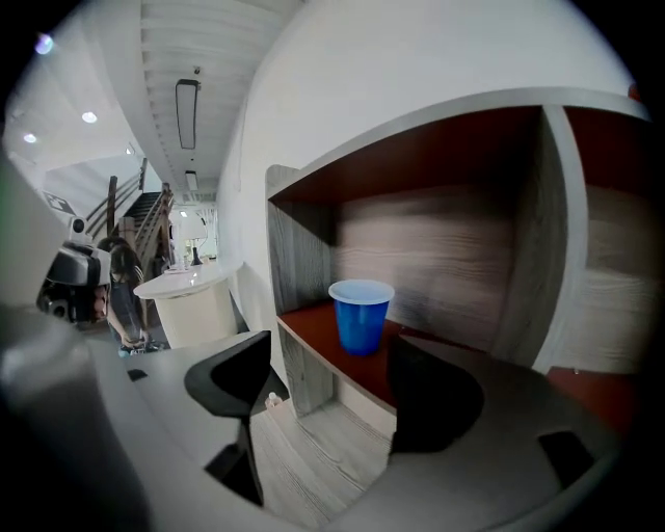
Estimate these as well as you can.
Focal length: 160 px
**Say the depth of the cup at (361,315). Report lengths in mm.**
154 mm.

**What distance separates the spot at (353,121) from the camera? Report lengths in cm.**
23.3 cm.

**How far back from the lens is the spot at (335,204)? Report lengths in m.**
0.304 m.

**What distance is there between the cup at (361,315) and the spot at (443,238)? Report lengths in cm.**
13.8 cm.

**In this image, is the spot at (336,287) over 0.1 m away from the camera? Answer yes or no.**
Yes.

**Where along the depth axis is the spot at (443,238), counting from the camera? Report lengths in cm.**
16.8 cm.

